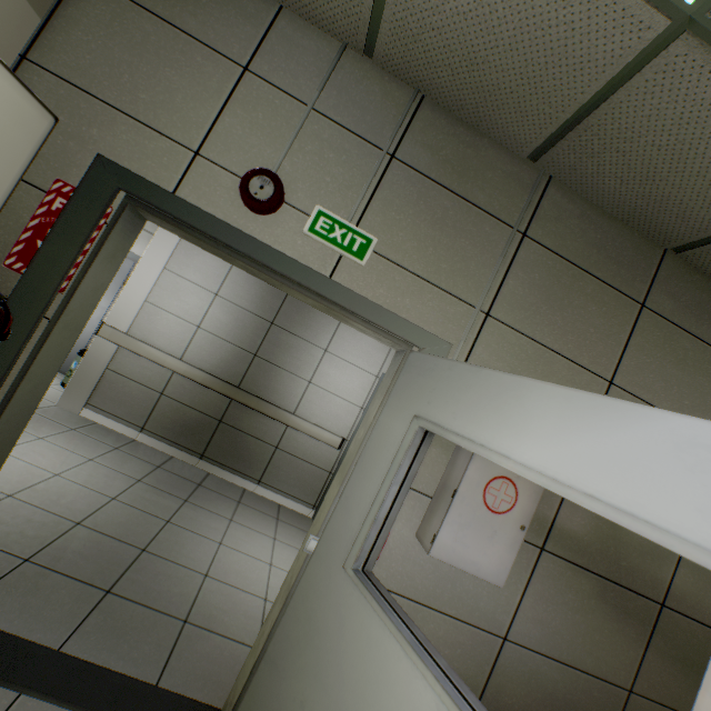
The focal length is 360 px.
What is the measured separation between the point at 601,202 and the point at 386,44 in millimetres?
1396

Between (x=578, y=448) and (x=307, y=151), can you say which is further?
(x=307, y=151)

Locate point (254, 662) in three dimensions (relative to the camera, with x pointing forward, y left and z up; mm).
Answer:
(1643, 465, -1419)

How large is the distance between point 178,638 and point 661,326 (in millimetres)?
3344

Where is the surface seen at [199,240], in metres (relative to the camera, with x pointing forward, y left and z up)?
(1.68, 0.74, 0.54)

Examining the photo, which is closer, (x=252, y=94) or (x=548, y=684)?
(x=252, y=94)

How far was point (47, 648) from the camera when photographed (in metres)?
1.68

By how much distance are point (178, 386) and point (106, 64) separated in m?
3.65

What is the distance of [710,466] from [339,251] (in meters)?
1.49

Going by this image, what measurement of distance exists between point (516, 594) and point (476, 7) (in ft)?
8.73

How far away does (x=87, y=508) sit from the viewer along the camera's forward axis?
2.81 metres

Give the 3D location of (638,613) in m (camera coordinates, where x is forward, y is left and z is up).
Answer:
(1.95, -1.55, -1.42)

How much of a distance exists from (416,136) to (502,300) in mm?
967

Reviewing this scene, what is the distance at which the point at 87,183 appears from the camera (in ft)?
5.18

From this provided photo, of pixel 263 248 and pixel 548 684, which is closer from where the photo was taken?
pixel 263 248

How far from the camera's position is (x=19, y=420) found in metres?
1.64

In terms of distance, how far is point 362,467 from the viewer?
5.26ft

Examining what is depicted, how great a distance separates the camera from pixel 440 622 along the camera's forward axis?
1.78 m

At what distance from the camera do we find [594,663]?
190 centimetres

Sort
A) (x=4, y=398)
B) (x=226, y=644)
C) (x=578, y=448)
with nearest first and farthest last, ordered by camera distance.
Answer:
(x=578, y=448), (x=4, y=398), (x=226, y=644)

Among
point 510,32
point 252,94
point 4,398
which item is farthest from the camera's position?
point 252,94

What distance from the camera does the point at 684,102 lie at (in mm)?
1354

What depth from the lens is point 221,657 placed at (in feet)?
6.93
